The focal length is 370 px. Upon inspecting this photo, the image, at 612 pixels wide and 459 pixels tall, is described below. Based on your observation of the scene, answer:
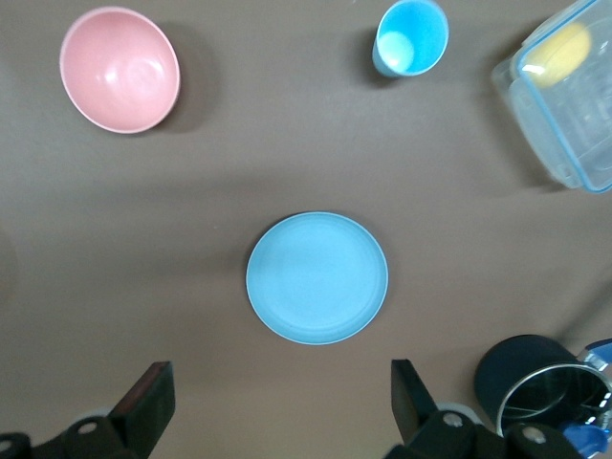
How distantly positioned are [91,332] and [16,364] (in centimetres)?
13.6

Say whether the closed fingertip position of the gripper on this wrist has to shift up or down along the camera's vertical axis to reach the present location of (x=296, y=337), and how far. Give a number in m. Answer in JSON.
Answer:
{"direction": "down", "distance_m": 0.097}

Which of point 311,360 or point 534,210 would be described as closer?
point 534,210

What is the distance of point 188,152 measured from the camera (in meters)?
0.500

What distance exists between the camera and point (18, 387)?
0.586 metres

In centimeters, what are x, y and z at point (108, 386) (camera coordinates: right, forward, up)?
(-32.0, 58.7, -25.0)

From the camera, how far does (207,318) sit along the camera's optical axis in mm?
561

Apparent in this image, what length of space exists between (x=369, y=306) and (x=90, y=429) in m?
0.475

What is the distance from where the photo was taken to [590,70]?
452mm

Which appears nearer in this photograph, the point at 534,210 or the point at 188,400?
the point at 534,210

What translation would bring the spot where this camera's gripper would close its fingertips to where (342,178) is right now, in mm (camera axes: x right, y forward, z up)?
(58, 347, 132)

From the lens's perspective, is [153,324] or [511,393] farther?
[153,324]

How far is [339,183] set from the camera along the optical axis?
0.512 meters

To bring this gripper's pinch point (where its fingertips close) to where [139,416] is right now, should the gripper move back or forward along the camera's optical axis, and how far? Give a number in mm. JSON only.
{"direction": "back", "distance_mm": 45}

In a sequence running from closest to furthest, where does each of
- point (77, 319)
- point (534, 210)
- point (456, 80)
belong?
point (456, 80), point (534, 210), point (77, 319)

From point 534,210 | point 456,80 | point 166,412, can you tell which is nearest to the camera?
point 166,412

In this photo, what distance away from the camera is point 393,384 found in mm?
146

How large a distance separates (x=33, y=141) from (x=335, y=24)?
427 mm

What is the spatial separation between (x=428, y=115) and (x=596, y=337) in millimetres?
440

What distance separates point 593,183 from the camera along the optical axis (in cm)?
46.7

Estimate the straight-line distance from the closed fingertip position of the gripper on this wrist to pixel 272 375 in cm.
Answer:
45.8

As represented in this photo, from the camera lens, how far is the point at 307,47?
18.42 inches

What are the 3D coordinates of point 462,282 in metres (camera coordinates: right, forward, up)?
(0.229, 0.550, -0.077)

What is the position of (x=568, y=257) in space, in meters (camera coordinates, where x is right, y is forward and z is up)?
(0.384, 0.541, -0.039)

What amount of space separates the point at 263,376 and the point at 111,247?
0.993 feet

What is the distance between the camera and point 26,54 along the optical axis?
1.530ft

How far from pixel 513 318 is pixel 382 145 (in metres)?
0.337
